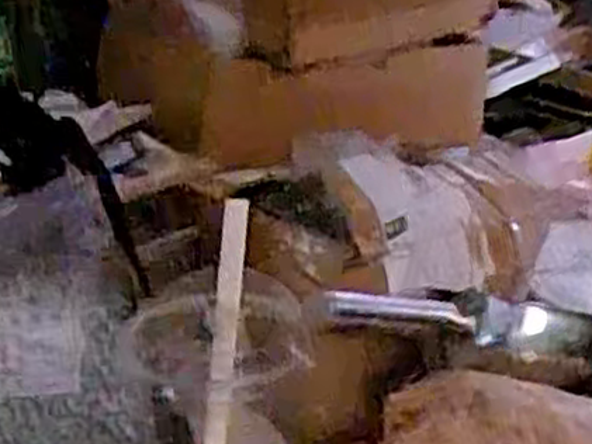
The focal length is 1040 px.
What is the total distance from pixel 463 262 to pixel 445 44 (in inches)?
10.20

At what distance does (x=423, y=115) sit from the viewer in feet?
2.999

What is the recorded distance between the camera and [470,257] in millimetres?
702

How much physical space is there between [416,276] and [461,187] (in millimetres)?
89

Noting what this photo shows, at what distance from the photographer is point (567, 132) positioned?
1177 millimetres

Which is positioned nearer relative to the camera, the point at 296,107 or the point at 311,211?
the point at 311,211

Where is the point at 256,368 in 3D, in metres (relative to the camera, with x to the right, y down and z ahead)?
(-0.017, 0.066, 0.479)

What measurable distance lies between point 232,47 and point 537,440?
425 millimetres

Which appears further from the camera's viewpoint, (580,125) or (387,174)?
(580,125)

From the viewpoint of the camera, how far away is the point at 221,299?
0.514m

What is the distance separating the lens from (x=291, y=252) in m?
0.664

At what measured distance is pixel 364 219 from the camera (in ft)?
2.072

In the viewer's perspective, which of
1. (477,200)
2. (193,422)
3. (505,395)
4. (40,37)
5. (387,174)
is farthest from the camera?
(40,37)

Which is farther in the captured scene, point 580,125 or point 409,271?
point 580,125

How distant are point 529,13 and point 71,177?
3.127 ft

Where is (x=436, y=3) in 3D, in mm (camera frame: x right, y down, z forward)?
(116, -181, 851)

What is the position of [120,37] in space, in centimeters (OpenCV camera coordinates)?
(-13.4, -14.2, 81.1)

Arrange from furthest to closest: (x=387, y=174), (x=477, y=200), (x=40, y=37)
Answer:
(x=40, y=37) → (x=477, y=200) → (x=387, y=174)

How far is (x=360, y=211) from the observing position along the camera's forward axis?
2.058 feet

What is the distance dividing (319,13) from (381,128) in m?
0.165

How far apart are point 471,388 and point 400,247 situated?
14.9 centimetres

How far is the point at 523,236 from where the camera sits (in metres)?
0.739

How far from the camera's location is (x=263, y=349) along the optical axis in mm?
473
